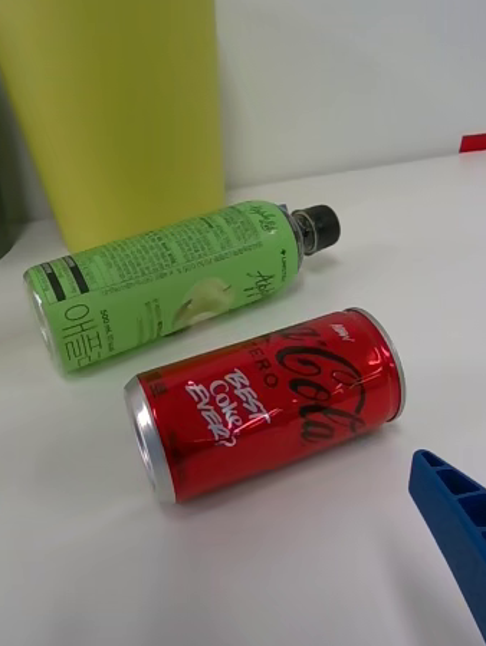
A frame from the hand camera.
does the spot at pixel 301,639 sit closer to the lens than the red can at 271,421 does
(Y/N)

Y.

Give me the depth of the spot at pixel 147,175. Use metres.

Its depth is about 0.450 m.

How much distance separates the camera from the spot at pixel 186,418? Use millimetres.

Close to 204 mm.

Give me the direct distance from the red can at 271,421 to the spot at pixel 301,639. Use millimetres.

That's roughly 71 mm.

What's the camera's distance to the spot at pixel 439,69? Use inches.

About 23.6 in from the camera.

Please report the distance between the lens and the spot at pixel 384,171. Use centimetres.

It's about 61.5 cm away.

